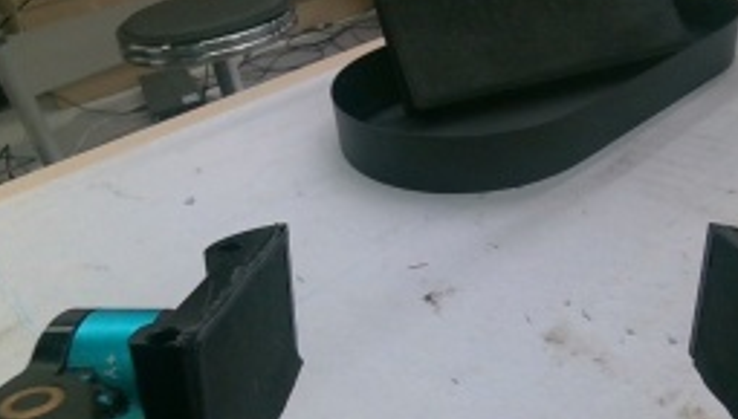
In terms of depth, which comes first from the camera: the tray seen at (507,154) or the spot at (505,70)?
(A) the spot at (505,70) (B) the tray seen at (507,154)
(B)
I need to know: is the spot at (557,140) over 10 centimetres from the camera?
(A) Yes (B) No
(A)
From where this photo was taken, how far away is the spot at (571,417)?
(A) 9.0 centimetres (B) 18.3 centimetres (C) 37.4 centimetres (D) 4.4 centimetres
(B)
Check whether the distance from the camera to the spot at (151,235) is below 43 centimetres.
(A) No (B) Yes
(B)
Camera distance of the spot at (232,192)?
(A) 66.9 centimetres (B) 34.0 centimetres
(B)
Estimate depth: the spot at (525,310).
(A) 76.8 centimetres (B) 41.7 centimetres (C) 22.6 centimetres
(C)
